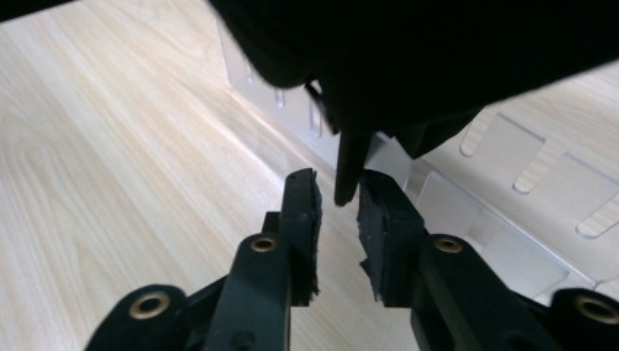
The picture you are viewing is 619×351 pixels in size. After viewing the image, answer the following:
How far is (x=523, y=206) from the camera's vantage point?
0.651 ft

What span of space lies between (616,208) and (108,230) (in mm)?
295

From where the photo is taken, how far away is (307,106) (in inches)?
8.70

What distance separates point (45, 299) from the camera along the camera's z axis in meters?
0.179

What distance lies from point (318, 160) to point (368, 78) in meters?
0.178

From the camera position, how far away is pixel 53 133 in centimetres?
25.1

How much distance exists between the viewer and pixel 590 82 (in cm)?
30.8

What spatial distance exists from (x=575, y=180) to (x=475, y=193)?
54mm

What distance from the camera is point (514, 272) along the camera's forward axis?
7.10 inches

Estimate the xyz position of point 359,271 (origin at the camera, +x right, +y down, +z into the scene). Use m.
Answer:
(0.031, 0.059, 0.194)

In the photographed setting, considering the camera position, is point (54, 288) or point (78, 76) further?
point (78, 76)

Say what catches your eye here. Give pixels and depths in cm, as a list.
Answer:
- cap [438,50]: 5.2 cm

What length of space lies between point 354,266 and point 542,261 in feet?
0.358

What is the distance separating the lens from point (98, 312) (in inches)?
6.92

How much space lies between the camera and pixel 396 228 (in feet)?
0.239

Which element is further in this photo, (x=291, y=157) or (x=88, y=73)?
(x=88, y=73)

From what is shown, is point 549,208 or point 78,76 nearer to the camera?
point 549,208

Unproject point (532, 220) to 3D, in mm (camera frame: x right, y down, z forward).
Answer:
(140, 28, 197)
